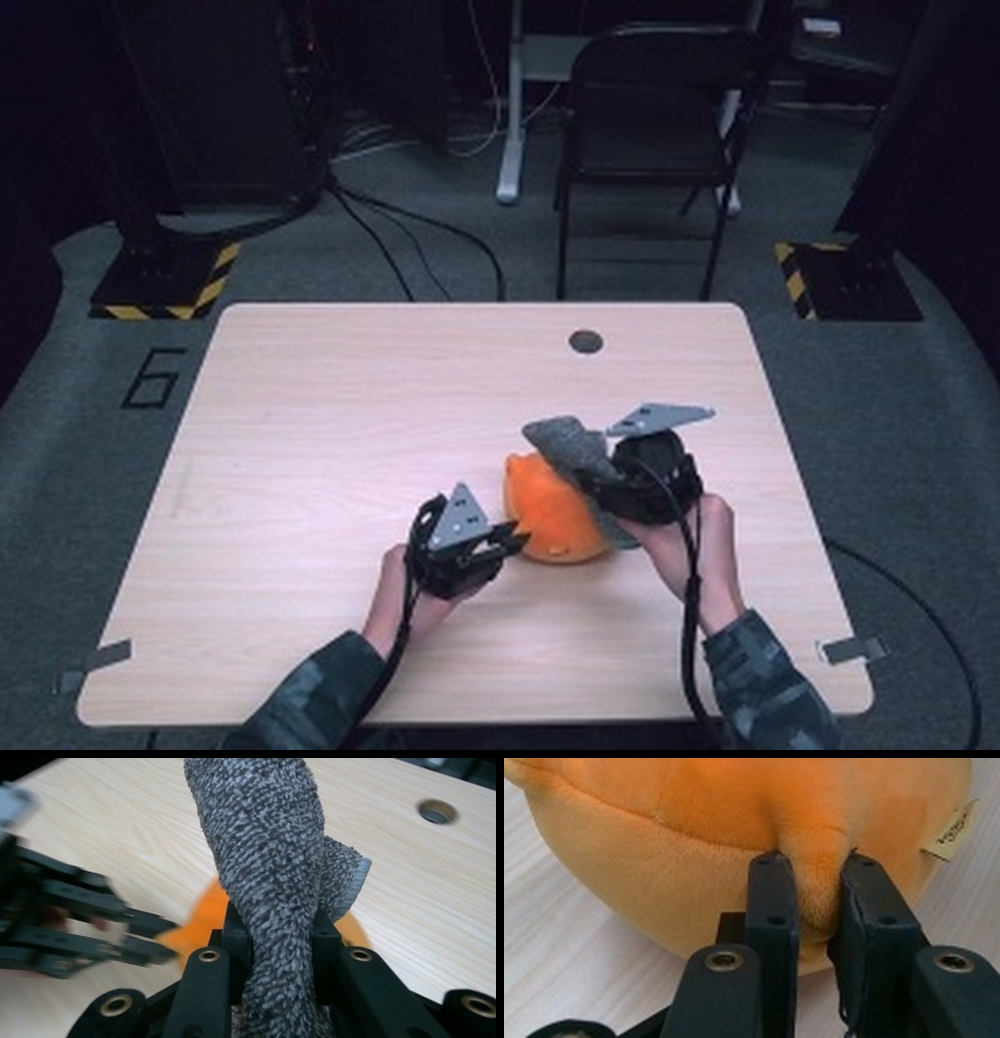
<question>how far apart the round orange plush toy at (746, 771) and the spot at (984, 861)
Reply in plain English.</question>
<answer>0.146 meters</answer>
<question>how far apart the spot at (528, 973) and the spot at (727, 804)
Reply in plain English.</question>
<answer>0.116 meters</answer>
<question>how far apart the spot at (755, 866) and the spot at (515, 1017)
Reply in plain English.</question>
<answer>0.115 meters</answer>
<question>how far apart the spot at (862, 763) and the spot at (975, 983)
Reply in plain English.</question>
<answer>0.053 meters</answer>
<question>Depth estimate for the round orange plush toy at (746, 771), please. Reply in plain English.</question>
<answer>I'd say 0.095 meters.</answer>
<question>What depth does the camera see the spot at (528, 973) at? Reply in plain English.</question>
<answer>0.172 meters, roughly.</answer>
